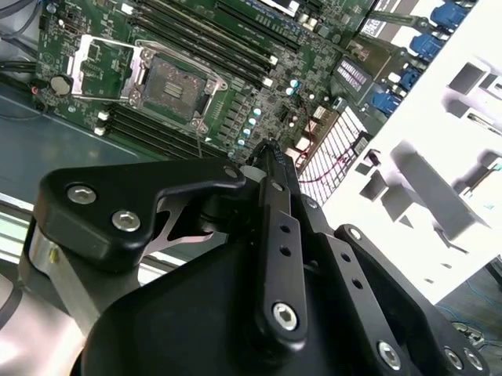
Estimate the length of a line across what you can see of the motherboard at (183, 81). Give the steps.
True span ≈ 31.7 cm
Opposite edges: (40, 81), (330, 81)
Span in the image = 330 − 40 = 290 px
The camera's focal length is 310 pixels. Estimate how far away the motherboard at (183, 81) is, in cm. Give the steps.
Distance from the camera = focal length × true span / span in the image = 310 × 31.7 / 290 = 33.9 cm
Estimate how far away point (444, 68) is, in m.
0.177
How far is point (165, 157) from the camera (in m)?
0.381
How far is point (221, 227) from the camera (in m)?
0.113
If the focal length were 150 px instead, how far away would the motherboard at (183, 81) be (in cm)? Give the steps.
Distance from the camera = focal length × true span / span in the image = 150 × 31.7 / 290 = 16.4 cm
